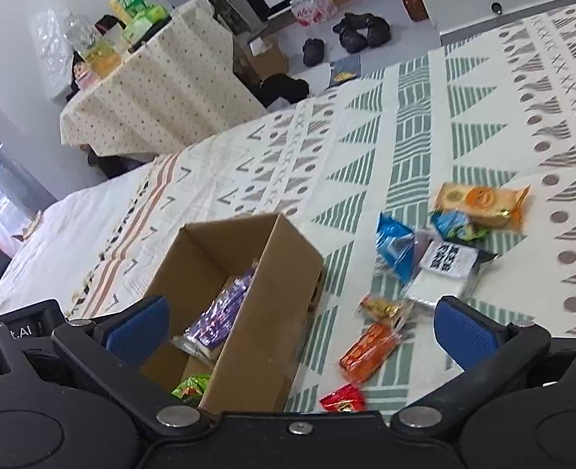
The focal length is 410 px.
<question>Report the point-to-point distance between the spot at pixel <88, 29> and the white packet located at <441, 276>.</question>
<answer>About 1.014 metres.</answer>
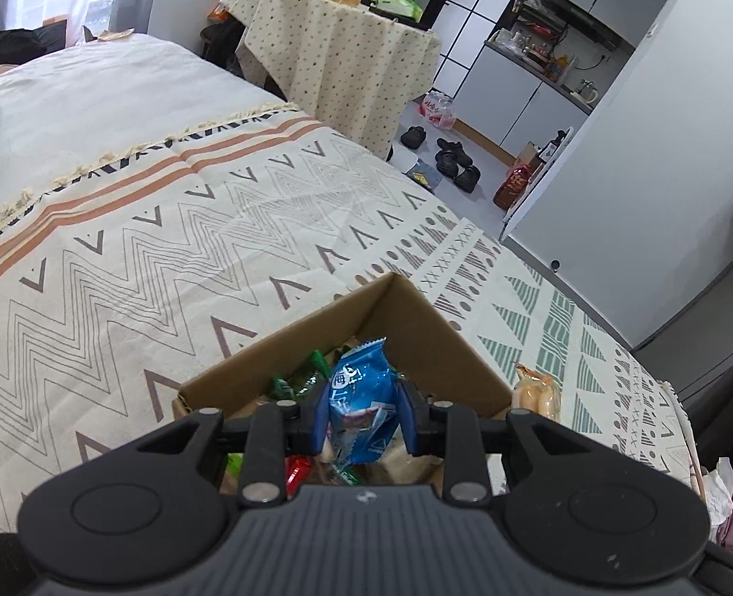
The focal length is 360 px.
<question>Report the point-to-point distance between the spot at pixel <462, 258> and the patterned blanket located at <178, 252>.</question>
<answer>About 0.398 metres.</answer>
